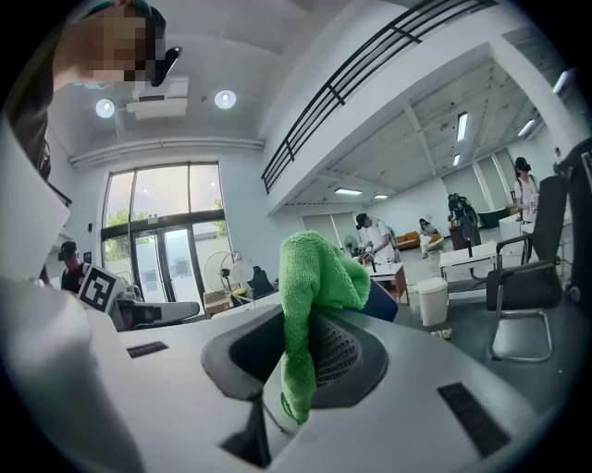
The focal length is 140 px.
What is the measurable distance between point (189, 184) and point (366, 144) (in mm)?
4470

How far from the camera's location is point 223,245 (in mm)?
3441

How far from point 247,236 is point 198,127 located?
11.218 feet

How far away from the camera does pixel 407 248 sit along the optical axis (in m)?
4.929

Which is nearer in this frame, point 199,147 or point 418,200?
point 199,147

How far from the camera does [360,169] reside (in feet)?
10.039

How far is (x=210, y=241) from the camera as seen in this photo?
10.832ft

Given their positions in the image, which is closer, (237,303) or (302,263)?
(302,263)

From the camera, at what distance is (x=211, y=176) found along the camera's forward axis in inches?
141.05

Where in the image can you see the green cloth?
(314, 295)

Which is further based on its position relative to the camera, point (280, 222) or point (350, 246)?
point (350, 246)

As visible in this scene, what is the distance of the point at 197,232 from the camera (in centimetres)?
317.5

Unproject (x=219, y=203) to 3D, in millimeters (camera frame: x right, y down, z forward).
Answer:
(-2193, -915, 3579)

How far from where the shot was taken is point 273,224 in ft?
13.291

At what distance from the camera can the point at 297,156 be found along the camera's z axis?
2.704 metres

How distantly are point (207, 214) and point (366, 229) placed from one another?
378.9 cm

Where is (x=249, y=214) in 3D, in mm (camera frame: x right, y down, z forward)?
(-1343, -595, 3739)

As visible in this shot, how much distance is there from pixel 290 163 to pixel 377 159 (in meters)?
2.035
